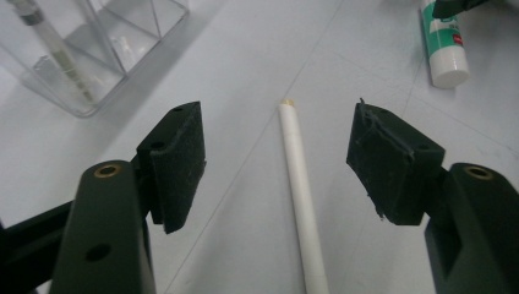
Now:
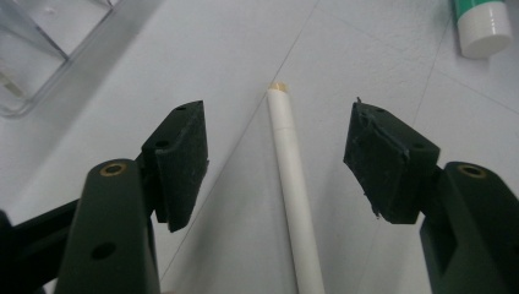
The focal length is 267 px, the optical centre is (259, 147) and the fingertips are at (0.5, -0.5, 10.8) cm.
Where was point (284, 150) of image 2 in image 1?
[292, 152]
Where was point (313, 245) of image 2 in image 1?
[317, 242]
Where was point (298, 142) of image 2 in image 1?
[303, 147]
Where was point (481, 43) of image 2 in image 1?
[447, 76]
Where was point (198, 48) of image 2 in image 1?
[225, 71]
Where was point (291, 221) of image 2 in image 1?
[299, 220]
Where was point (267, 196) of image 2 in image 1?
[277, 198]
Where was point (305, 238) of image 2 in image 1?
[310, 235]
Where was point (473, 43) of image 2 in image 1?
[440, 76]
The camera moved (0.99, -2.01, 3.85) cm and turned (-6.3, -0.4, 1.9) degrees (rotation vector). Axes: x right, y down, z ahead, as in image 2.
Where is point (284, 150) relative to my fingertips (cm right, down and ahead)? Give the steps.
Same point in image 1: (292, 152)
Lens distortion: small
With the camera's turn undone = (292, 152) rotated by (6.3, 0.4, -1.9) degrees = (294, 121)
Shift in y = 121 − 150 = -29 px
Pixels from centre = 121 − 147 = -26 px
Depth = (focal length × move down − pixels from centre × move ahead) / shift = (267 × (-2.01) − (-26) × 3.85) / (-29) = (-536.67 − (-100.1)) / (-29) = -436.57 / (-29) = 15.1 cm
Right of the camera = (x − centre x) × depth / focal length = (284 − 259) × 15.1 / 267 = 1.4 cm
Down from the camera = (y − centre y) × depth / focal length = (150 − 147) × 15.1 / 267 = 0.2 cm
From the fingertips = (right, down, depth) − fingertips = (1.4, 0.2, 15.1) − (0.5, -0.5, 10.8) = (0.9, 0.7, 4.3) cm
If I closed now, would that point be between the fingertips? no
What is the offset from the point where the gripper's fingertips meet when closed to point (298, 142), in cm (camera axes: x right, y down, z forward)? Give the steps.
Same point in image 1: (303, 147)
Lens distortion: small
With the camera's turn undone = (303, 147) rotated by (6.3, 0.4, -1.9) degrees = (305, 116)
Shift in y = 116 − 142 = -26 px
Pixels from centre = 116 − 147 = -31 px
Depth = (focal length × move down − pixels from centre × move ahead) / shift = (267 × (-2.01) − (-31) × 3.85) / (-26) = (-536.67 − (-119.35)) / (-26) = -417.32 / (-26) = 16.1 cm
Right of the camera = (x − centre x) × depth / focal length = (298 − 259) × 16.1 / 267 = 2.4 cm
Down from the camera = (y − centre y) × depth / focal length = (142 − 147) × 16.1 / 267 = -0.3 cm
From the fingertips = (right, down, depth) − fingertips = (2.4, -0.3, 16.1) − (0.5, -0.5, 10.8) = (1.9, 0.2, 5.3) cm
If I closed now, would that point be between the fingertips? no
